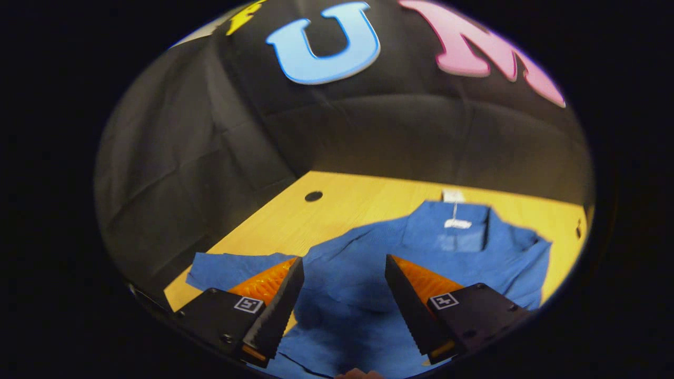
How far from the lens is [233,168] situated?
0.578 metres

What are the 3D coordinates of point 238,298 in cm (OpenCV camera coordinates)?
(-5.7, 6.8, 6.6)

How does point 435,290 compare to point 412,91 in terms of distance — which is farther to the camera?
point 412,91

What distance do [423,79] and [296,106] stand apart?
1.130 feet

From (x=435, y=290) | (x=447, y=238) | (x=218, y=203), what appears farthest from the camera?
(x=218, y=203)

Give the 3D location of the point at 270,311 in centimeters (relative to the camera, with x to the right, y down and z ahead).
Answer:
(-3.7, 7.3, 6.5)

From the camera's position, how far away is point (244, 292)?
79 mm

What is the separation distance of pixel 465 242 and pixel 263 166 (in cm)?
69.4

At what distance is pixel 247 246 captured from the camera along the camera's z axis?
32.3cm

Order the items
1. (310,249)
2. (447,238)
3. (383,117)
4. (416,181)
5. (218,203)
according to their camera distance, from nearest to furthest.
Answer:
1. (447,238)
2. (310,249)
3. (383,117)
4. (416,181)
5. (218,203)

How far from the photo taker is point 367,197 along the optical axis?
1.299 ft

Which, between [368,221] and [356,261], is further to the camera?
[368,221]

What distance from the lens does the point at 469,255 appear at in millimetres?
175

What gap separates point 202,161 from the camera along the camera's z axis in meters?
0.503

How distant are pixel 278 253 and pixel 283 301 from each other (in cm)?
22.0

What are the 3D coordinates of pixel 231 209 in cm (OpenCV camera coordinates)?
(-48.3, 7.6, 64.9)

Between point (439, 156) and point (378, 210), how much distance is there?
20.3 centimetres

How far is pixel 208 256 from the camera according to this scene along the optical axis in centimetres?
29.5

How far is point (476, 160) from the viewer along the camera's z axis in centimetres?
27.6

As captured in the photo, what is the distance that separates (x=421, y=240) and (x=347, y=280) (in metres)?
0.133

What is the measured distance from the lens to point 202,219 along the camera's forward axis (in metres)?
0.658

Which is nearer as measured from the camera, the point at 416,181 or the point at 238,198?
the point at 416,181

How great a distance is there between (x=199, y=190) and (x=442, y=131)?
87.4cm
